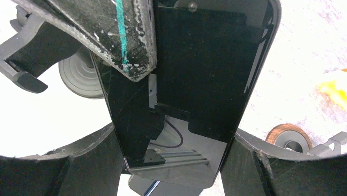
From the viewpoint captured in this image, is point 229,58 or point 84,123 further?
point 84,123

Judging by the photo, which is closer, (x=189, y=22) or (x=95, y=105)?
(x=189, y=22)

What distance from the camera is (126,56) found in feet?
0.21

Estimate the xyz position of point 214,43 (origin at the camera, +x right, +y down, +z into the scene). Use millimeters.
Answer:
(16, -21, 66)

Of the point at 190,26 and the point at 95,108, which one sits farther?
the point at 95,108

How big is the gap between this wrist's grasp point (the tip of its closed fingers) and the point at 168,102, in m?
0.07

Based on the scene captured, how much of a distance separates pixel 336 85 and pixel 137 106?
40.1cm

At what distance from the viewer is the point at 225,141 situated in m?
0.09

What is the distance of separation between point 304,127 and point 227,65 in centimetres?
36.0

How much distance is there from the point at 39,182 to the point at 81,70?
0.30 m

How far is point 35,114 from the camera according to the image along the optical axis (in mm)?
281

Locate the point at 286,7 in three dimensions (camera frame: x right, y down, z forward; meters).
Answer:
(0.237, -0.191, 0.368)

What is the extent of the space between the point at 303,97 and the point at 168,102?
366mm

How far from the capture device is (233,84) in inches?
2.91

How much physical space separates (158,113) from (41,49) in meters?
0.08

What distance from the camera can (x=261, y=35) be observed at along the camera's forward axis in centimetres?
6.1

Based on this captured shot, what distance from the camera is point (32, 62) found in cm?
10.7

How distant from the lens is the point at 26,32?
9.9cm

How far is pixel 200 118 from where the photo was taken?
0.09m

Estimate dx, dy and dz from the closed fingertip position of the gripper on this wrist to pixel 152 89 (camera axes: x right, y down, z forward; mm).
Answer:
(-8, -21, -66)

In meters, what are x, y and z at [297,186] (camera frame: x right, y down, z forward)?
(0.022, 0.015, 0.031)

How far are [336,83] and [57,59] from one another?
436 mm

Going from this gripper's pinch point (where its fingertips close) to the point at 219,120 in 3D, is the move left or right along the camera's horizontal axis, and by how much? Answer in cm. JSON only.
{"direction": "right", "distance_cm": 2.4}

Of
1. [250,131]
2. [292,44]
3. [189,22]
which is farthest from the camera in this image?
[292,44]

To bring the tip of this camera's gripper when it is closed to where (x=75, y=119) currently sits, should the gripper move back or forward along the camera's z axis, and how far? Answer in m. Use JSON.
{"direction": "forward", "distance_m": 0.137}

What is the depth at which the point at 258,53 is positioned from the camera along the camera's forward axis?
6.5cm

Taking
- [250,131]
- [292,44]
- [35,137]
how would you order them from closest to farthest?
[35,137] → [250,131] → [292,44]
